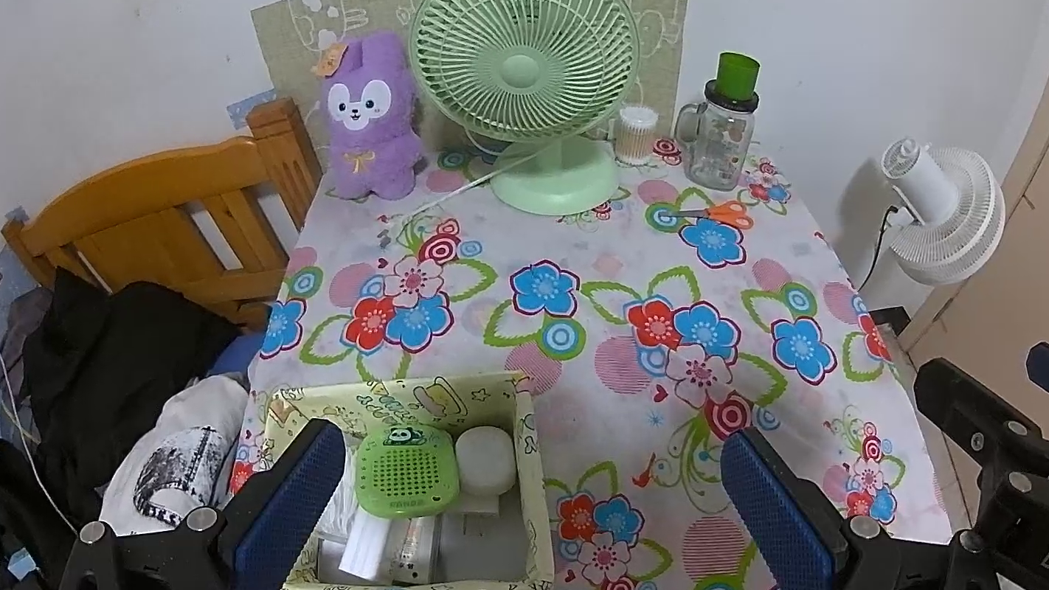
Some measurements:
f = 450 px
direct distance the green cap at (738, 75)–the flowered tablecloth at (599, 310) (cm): 33.2
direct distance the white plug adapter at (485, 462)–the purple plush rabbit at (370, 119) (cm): 43.3
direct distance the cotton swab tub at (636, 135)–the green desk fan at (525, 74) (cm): 26.2
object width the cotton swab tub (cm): 6.2
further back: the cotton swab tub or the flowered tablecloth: cotton swab tub
